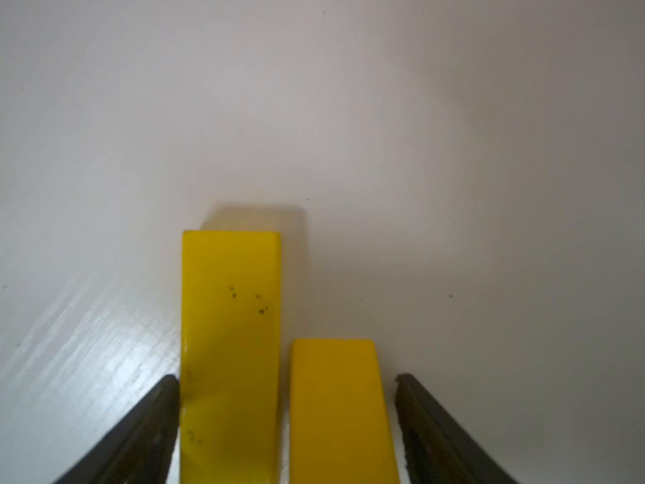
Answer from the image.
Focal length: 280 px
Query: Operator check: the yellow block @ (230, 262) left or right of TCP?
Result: left
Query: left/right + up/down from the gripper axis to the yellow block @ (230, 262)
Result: 0.017 m to the left; 0.043 m up
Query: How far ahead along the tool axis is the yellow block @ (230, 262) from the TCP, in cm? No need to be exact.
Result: 1 centimetre
